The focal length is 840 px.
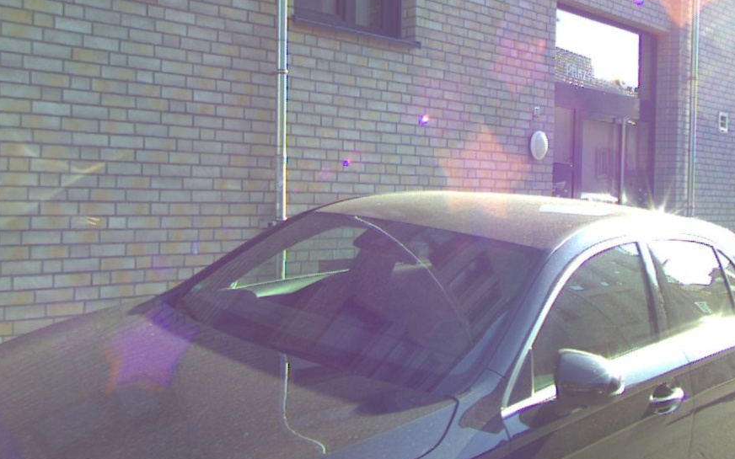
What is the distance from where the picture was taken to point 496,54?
790 centimetres

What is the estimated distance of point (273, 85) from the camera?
19.2 feet

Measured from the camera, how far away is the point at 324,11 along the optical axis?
651 centimetres

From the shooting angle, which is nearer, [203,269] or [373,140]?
[203,269]

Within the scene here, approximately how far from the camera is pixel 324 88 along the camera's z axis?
20.5 ft

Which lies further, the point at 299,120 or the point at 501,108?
the point at 501,108

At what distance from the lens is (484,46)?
7.74 meters

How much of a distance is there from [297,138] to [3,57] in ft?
7.49

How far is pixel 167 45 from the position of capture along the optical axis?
515cm

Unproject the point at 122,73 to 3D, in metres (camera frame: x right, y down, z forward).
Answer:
(-1.49, -0.91, 4.89)

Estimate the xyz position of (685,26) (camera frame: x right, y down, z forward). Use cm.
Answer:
(386, -241, 1085)

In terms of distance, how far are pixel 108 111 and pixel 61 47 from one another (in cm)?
46

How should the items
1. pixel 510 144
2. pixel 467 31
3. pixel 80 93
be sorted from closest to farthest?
pixel 80 93 → pixel 467 31 → pixel 510 144

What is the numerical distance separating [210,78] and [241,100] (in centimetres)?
27

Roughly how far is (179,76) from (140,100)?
0.35 meters

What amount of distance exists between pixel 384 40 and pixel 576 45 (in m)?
7.80

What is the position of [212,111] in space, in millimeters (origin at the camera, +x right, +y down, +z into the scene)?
(-1042, -762, 5496)

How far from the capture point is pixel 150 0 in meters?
5.03

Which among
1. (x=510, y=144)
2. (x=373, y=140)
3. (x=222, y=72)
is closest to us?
(x=222, y=72)

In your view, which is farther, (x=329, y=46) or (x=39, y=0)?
(x=329, y=46)

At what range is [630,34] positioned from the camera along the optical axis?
13.1m

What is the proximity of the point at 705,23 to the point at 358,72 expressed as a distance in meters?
6.65

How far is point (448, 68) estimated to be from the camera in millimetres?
7343
